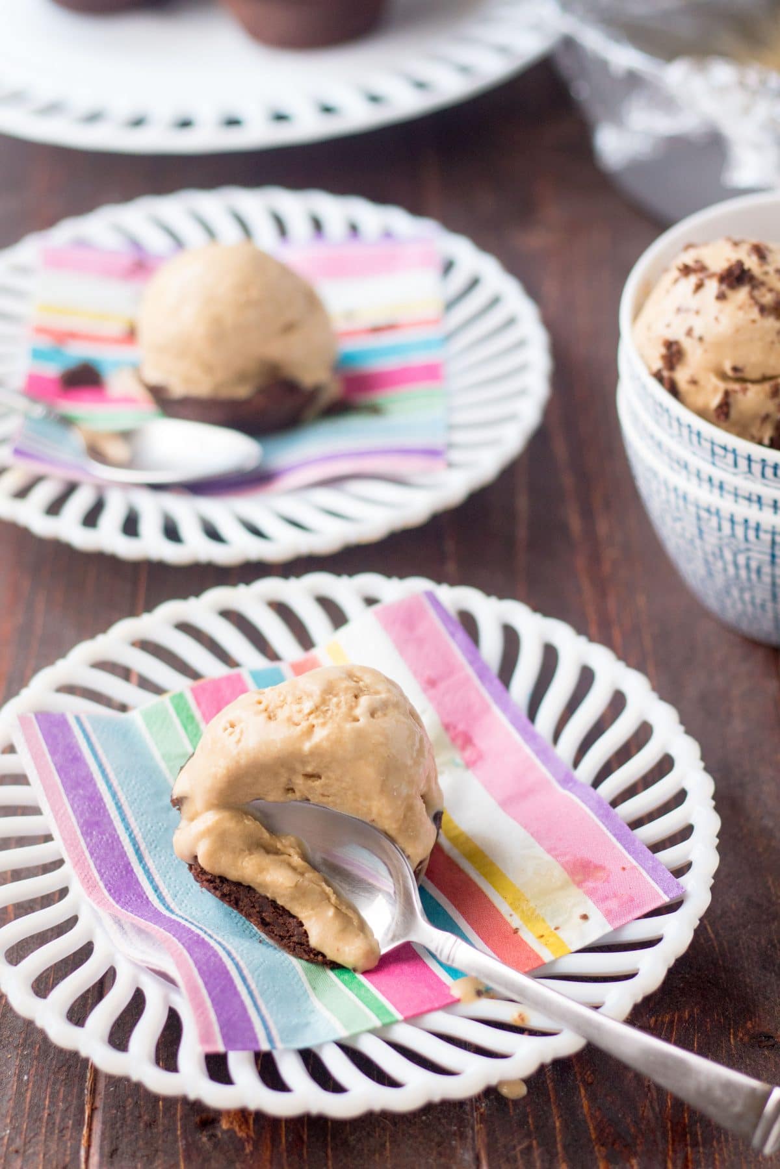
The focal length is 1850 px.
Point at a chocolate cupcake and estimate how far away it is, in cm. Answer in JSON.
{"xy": [314, 766], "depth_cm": 41.4}
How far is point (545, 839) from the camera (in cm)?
43.2
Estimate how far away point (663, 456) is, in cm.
47.3
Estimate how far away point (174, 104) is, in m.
0.67
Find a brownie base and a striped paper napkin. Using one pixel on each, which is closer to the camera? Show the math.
Brownie base: at (242, 409), depth ≈ 57.0 cm
Striped paper napkin: at (474, 878), depth ≈ 42.7 cm
Depths: 42.7 < 57.0
Answer: striped paper napkin
